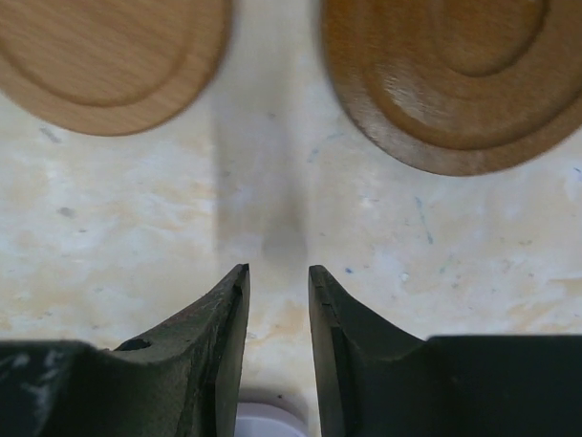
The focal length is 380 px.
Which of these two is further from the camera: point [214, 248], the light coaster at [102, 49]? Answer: That would be point [214, 248].
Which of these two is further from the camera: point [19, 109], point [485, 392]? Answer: That would be point [19, 109].
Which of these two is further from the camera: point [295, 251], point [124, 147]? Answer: That would be point [295, 251].
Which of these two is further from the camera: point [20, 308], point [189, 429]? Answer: That would be point [20, 308].
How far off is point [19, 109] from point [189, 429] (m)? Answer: About 0.132 meters apart.
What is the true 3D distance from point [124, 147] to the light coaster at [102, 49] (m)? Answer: That's roughly 0.035 meters.
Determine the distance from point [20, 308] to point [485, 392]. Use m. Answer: Close to 0.198 meters.
